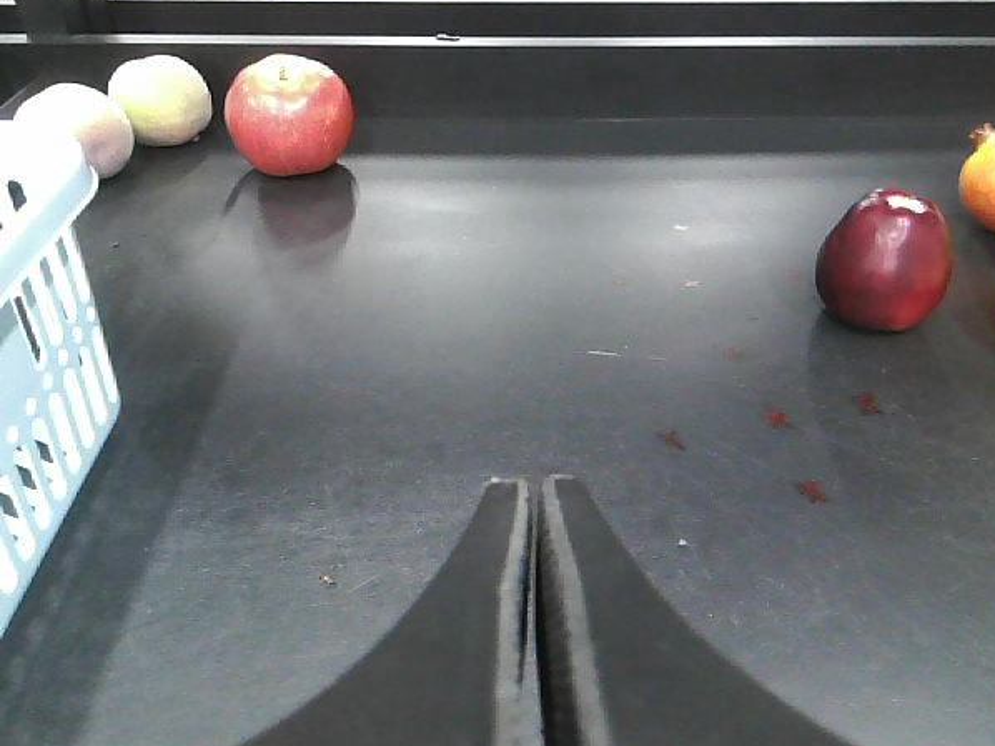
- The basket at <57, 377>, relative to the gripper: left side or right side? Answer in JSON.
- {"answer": "left"}
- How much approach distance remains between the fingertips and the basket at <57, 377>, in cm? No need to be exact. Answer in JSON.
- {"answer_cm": 25}
